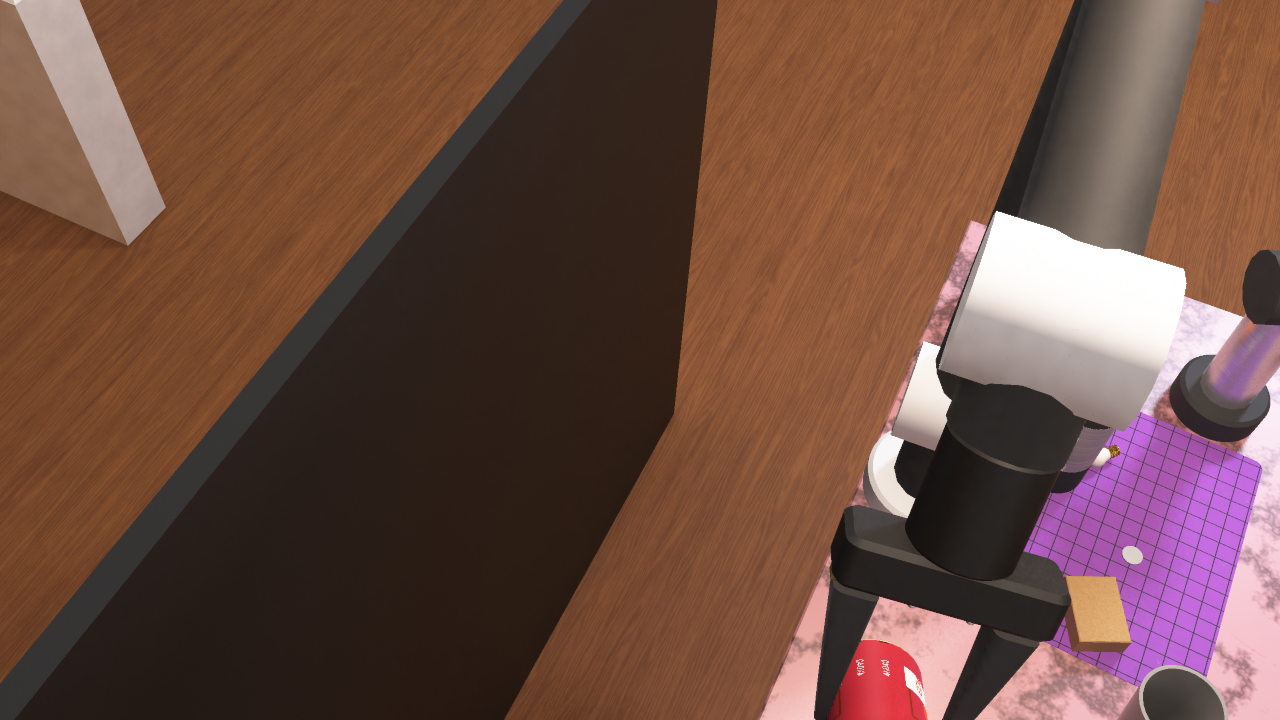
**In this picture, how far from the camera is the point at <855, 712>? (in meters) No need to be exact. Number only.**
0.72

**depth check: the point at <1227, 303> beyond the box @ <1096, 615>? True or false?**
True

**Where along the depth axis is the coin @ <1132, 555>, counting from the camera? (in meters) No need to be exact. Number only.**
1.13

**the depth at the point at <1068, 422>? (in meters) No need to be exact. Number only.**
0.61

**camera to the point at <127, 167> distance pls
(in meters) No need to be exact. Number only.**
2.07

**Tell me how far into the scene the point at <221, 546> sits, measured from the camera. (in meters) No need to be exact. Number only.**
0.76

